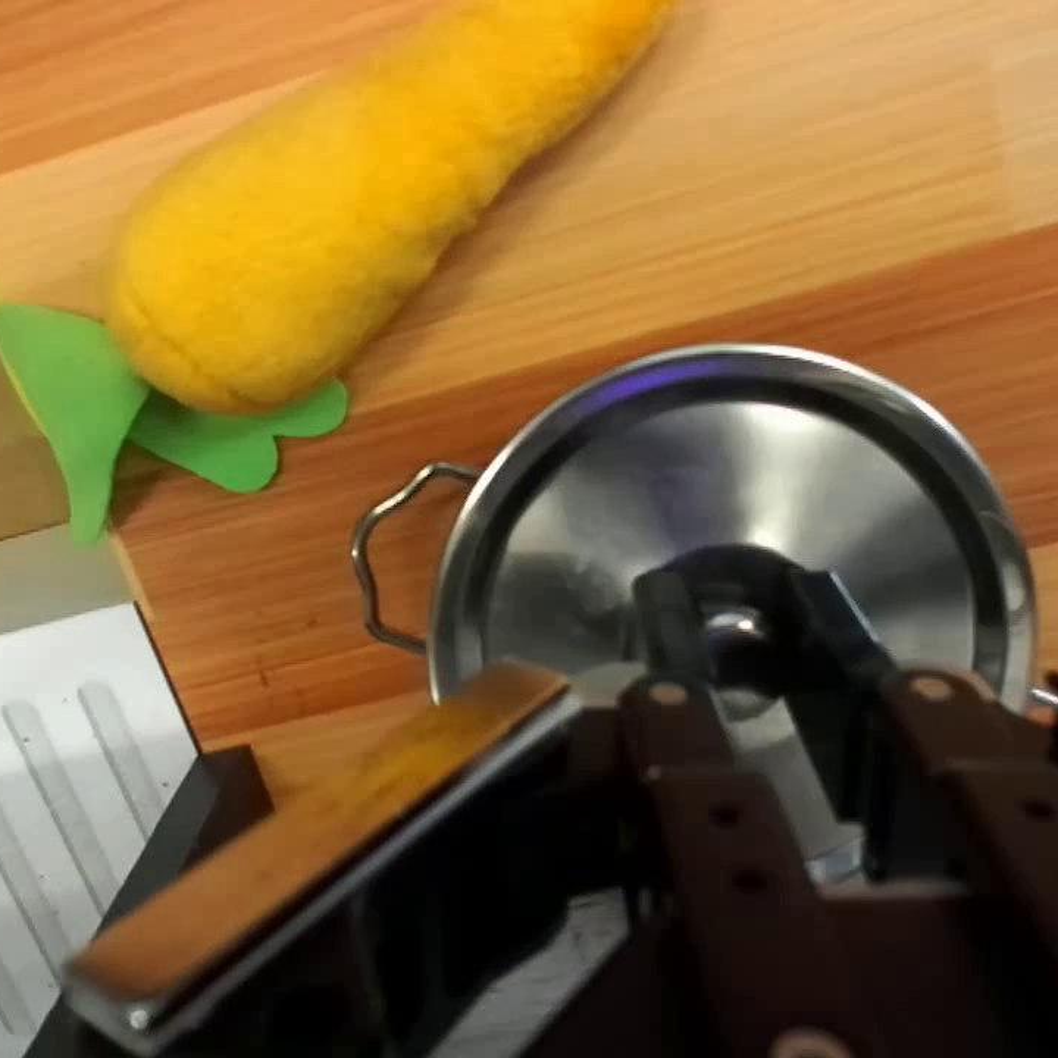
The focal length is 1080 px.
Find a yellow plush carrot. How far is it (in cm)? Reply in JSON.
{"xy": [290, 232], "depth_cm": 16.8}
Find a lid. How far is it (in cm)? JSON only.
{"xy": [760, 445], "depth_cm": 17.5}
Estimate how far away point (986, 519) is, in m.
0.176
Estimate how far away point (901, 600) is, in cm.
18.0
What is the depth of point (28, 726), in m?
0.236
